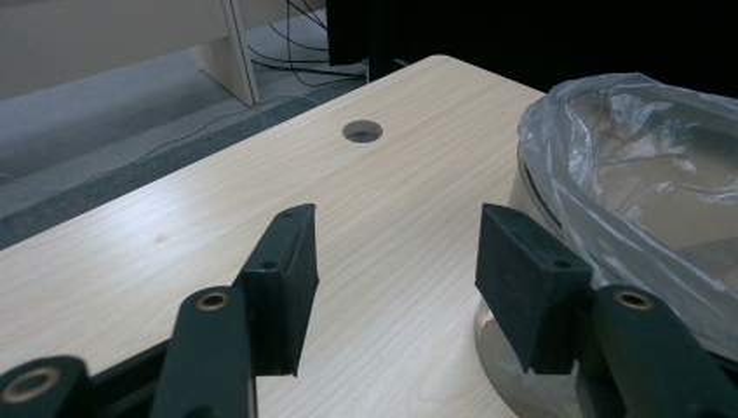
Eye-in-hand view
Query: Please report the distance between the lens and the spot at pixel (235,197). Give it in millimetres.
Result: 384
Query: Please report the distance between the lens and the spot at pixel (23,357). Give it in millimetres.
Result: 268
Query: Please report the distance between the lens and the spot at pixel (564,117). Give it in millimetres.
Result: 184
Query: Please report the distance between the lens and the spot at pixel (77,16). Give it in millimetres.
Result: 1159
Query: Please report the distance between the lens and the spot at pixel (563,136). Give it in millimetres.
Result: 174
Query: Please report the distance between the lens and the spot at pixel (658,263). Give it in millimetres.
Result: 125
